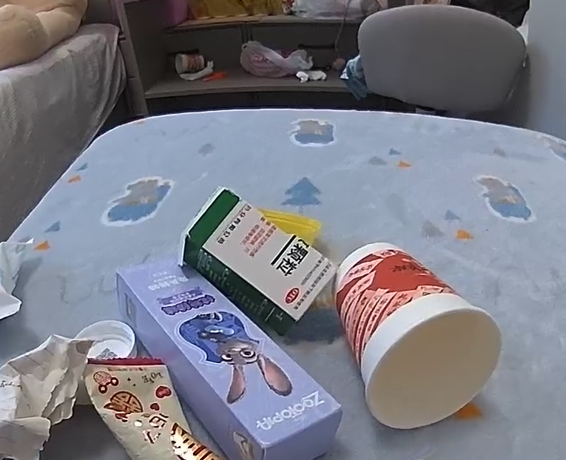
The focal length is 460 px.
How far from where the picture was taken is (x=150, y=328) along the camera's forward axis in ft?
0.748

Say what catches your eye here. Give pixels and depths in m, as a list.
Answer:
- white lid (106, 339): 0.255 m
- blue patterned cloth-covered table (547, 286): 0.300 m
- green-white box (258, 260): 0.246 m
- red-white paper cup (417, 334): 0.176 m
- purple box (221, 364): 0.196 m

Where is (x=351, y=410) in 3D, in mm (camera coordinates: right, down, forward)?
(36, 89, 215)

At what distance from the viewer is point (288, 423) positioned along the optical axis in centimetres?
17.0

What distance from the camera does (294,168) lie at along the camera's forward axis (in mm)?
447

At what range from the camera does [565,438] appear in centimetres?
19.3

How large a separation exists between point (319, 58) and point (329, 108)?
0.756 feet

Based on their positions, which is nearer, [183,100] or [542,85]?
[542,85]

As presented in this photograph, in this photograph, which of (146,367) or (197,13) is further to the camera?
(197,13)

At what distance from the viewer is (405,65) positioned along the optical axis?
861 millimetres

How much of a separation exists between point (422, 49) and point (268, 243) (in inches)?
29.25

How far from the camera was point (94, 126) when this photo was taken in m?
1.319

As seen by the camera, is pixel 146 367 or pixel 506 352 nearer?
pixel 146 367

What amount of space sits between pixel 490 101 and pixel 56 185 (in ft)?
2.817

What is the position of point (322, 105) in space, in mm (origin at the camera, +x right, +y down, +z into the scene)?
(128, -383, 1354)

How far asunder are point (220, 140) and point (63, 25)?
1093 millimetres

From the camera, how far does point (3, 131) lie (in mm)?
875

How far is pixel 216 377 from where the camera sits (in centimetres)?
18.8
